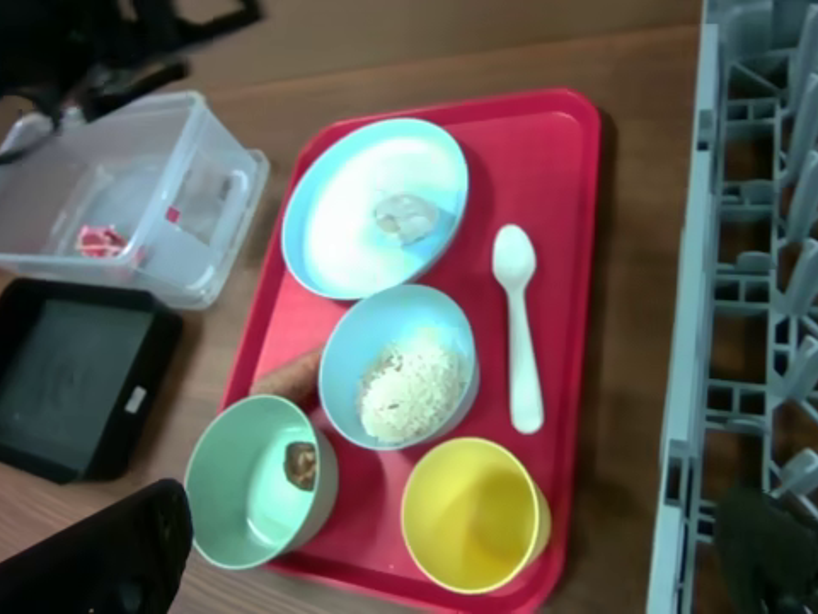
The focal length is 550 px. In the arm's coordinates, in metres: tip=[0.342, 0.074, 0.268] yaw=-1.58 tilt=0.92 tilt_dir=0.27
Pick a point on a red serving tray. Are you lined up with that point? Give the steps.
Red serving tray: pixel (529, 135)
Going straight down, the gripper lands at: (611, 551)
Gap right in the picture ≈ -0.032 m
Gap up in the picture ≈ 0.331 m
Picture right, in the arm's axes = (cos(yaw), sin(yaw)) = (cos(-1.58), sin(-1.58)) = (-0.009, -1.000)
Picture up, in the arm's axes = (-sin(yaw), cos(yaw)) = (1.000, -0.009)
Move = gap right × picture right + gap up × picture up = -0.032 × (-0.009, -1.000) + 0.331 × (1.000, -0.009) = (0.331, 0.029) m
New position = tip + move = (0.342, 0.074) + (0.331, 0.029) = (0.673, 0.103) m
Distance to move = √(0.331² + 0.029²) = 0.332 m
Lined up (within 0.02 m)? 0.332 ≥ 0.02, so no
